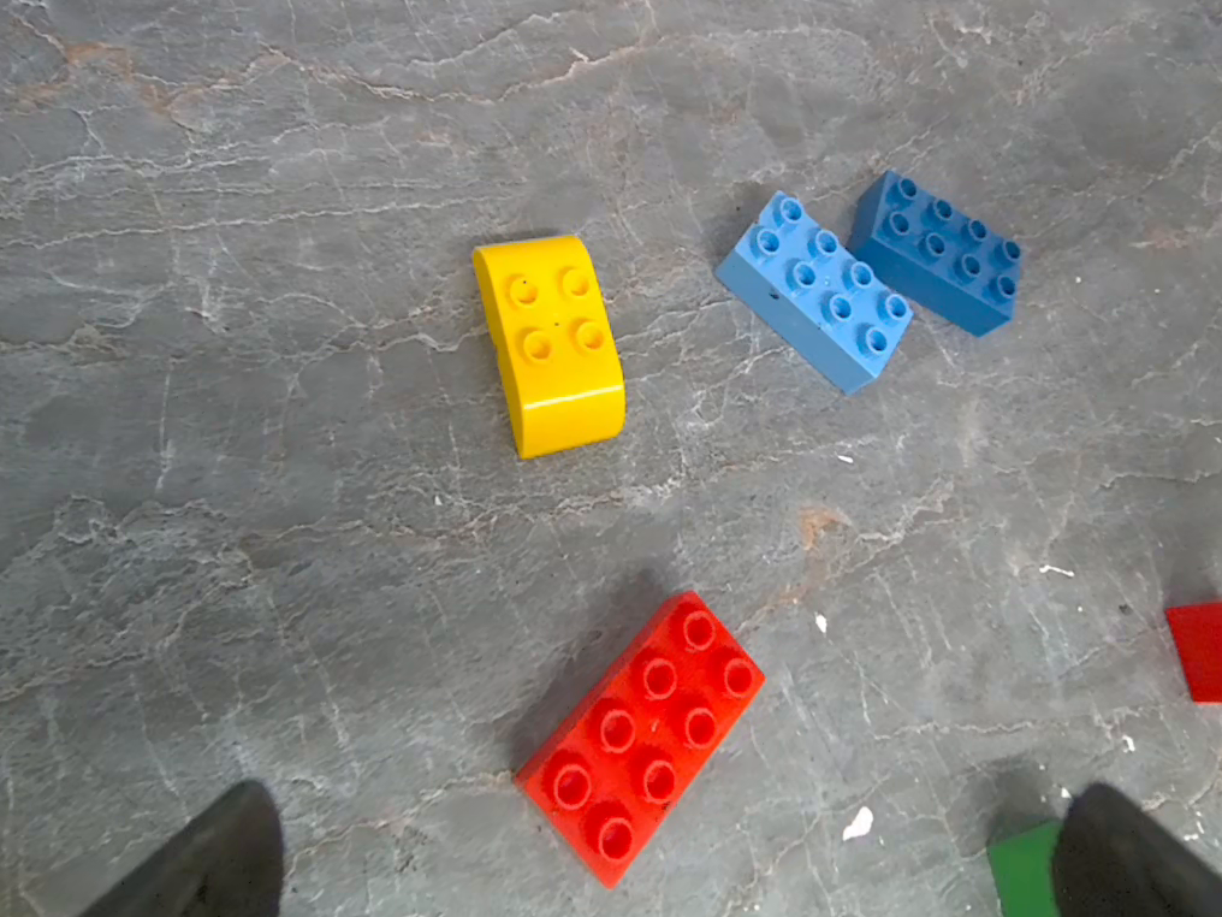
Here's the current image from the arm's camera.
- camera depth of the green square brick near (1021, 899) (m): 0.239
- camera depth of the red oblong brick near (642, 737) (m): 0.208
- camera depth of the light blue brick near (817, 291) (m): 0.275
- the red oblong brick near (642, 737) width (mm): 34
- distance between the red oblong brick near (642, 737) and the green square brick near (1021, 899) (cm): 13.0
